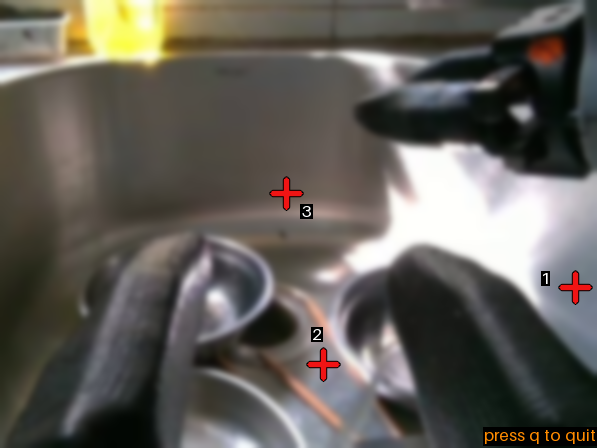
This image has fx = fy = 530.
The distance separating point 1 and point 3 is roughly 29.1 centimetres.
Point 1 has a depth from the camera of 39.6 centimetres.
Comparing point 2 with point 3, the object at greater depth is point 3.
